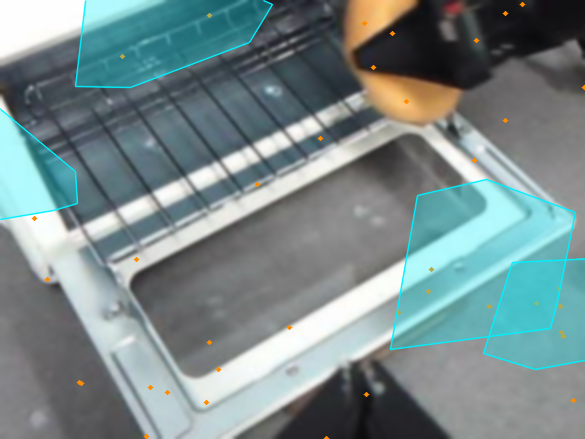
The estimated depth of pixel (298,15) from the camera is 65.4 centimetres.
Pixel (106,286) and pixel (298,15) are 26.9 centimetres apart.
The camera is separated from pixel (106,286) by 52.0 centimetres.
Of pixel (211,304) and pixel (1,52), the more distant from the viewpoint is pixel (211,304).
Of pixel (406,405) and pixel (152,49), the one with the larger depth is pixel (152,49).
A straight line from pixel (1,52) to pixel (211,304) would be 21.5 centimetres long.
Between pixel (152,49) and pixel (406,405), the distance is 55.5 centimetres.
